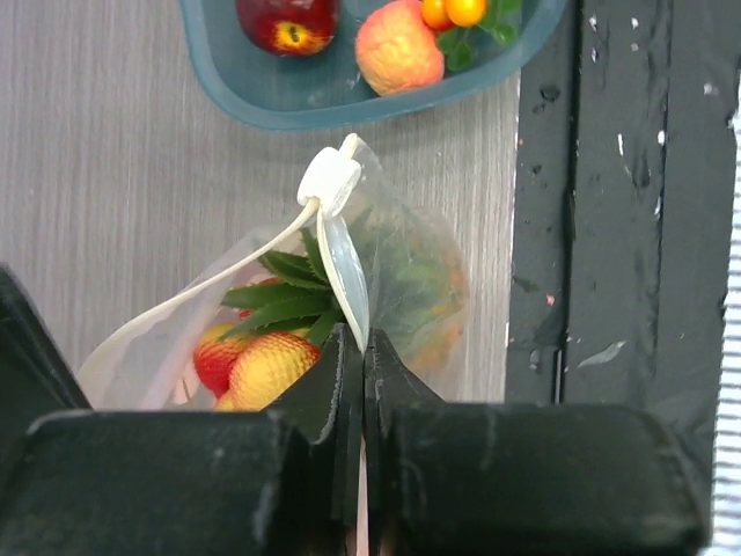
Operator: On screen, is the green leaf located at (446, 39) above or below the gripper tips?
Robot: The green leaf located at (446, 39) appears above the gripper tips in the image.
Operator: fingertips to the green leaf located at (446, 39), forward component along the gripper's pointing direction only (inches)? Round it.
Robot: Roughly 9 inches ahead of the tips.
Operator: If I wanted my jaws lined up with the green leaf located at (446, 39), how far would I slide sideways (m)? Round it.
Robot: 0.06 metres to the right to line up with the green leaf located at (446, 39).
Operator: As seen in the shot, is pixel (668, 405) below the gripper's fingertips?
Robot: Yes.
